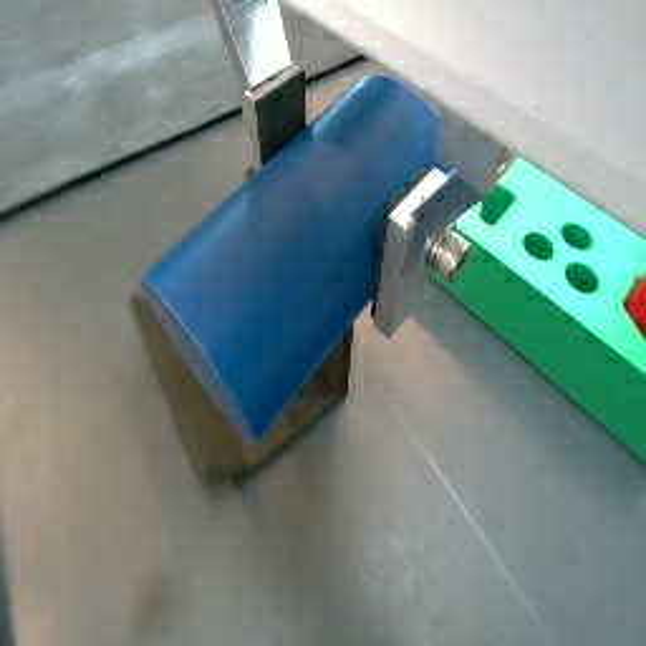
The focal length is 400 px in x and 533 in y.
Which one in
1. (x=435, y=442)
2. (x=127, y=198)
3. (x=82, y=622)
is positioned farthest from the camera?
(x=127, y=198)

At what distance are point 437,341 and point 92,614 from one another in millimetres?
259

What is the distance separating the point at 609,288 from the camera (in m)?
0.260

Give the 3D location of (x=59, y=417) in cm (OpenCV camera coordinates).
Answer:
(-17.9, 5.0, 27.3)

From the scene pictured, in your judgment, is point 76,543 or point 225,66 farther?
point 225,66

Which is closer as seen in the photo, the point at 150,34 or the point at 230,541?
the point at 230,541

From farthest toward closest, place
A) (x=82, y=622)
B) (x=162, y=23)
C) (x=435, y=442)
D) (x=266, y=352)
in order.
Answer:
(x=162, y=23) > (x=435, y=442) > (x=82, y=622) > (x=266, y=352)

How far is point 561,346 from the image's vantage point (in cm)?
26.6

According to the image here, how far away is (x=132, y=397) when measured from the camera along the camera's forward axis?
280 millimetres

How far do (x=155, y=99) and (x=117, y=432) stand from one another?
269mm

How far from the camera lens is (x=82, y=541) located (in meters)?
0.236

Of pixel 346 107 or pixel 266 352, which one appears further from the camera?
pixel 346 107

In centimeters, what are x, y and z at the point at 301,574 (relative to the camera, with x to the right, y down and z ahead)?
(-0.8, 10.9, 22.7)

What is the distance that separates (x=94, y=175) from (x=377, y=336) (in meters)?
0.307

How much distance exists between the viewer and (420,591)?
223 millimetres

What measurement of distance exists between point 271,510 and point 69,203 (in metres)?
0.302

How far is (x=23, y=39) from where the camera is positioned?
36.3cm

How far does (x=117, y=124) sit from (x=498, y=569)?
0.432 metres

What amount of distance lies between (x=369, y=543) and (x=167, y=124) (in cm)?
36.1

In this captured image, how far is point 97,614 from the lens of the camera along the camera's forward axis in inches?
8.58

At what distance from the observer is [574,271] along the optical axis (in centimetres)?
27.6

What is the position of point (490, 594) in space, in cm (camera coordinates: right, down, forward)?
(9.9, 11.6, 22.2)

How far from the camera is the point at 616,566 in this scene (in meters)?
0.228
